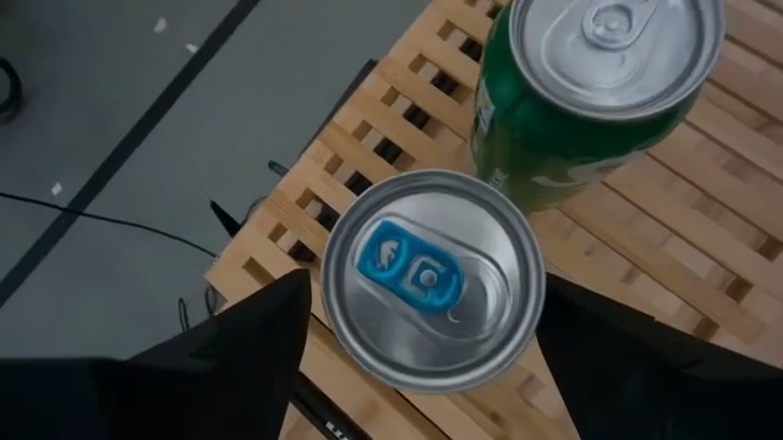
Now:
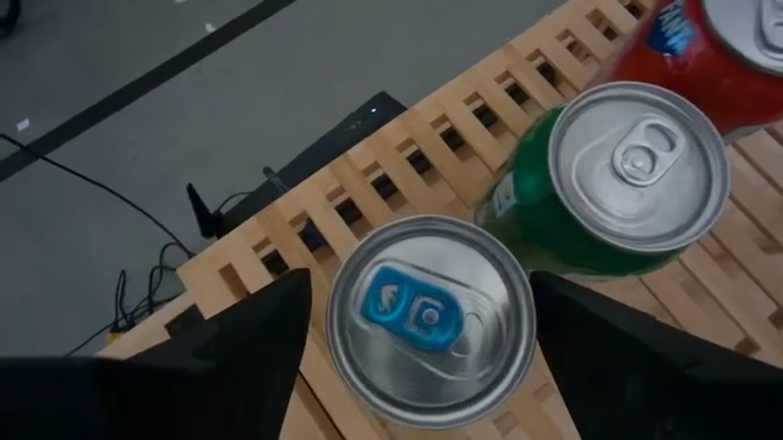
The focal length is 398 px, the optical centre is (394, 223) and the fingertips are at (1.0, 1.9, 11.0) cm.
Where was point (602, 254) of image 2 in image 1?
[597, 136]
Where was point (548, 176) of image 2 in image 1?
[520, 69]
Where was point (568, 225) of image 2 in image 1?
[551, 114]
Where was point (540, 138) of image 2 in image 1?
[501, 32]
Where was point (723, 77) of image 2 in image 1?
out of view
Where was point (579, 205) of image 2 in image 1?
[558, 90]
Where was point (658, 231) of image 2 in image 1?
[654, 91]
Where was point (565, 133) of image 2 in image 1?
[527, 18]
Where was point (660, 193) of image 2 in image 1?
[645, 49]
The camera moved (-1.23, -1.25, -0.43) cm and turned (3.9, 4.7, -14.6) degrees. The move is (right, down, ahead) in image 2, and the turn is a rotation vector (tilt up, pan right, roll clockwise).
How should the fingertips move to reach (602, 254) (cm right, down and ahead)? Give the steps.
Same point in image 1: (597, 136)
Lens distortion: small
Without the rotation = (597, 136) rotated by (-3.9, -4.7, 14.6) degrees = (567, 214)
Disparity in y = 214 - 254 = -40 px
Pixels from centre = 214 - 223 = -9 px
Depth = (focal length · move down - pixels from centre · move ahead) / disparity = (398 · (-1.25) - (-9) · (-0.43)) / (-40) = (-497.5 - 3.87) / (-40) = -501.37 / (-40) = 12.5 cm
Right of the camera = (x - centre x) · depth / focal length = (602 - 394) · 12.5 / 398 = 6.5 cm
Down from the camera = (y - centre y) · depth / focal length = (254 - 223) · 12.5 / 398 = 1.0 cm
Offset = (right, down, depth) - fingertips = (6.5, 1.0, 12.5) - (1.0, 1.9, 11.0) = (5.5, -0.9, 1.5) cm
Would closing now pinch that exact spot? no
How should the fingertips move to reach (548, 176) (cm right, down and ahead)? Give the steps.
Same point in image 1: (520, 69)
Lens distortion: small
Without the rotation = (520, 69) rotated by (-3.9, -4.7, 14.6) degrees = (513, 133)
Disparity in y = 133 - 176 = -43 px
Pixels from centre = 133 - 223 = -90 px
Depth = (focal length · move down - pixels from centre · move ahead) / disparity = (398 · (-1.25) - (-90) · (-0.43)) / (-43) = (-497.5 - 38.7) / (-43) = -536.2 / (-43) = 12.5 cm
Right of the camera = (x - centre x) · depth / focal length = (548 - 394) · 12.5 / 398 = 4.8 cm
Down from the camera = (y - centre y) · depth / focal length = (176 - 223) · 12.5 / 398 = -1.5 cm
Offset = (right, down, depth) - fingertips = (4.8, -1.5, 12.5) - (1.0, 1.9, 11.0) = (3.8, -3.4, 1.5) cm
Would closing now pinch that exact spot? no
